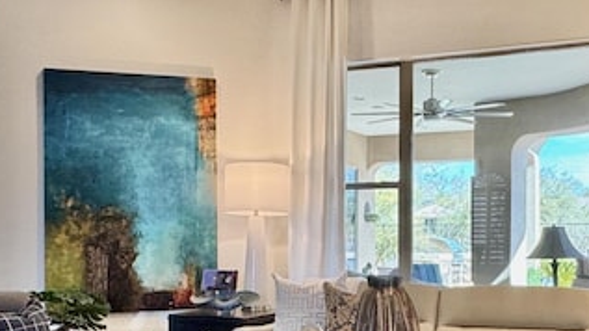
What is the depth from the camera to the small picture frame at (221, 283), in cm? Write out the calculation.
Edges: (201, 282), (238, 282)
Physical span across the view ~ 25.9 cm
Span in pixels = 238 - 201 = 37 px
Focal length ~ 760 px
Depth = focal length * physical span / span in pixels = 760 * 25.9 / 37 = 532.0 cm
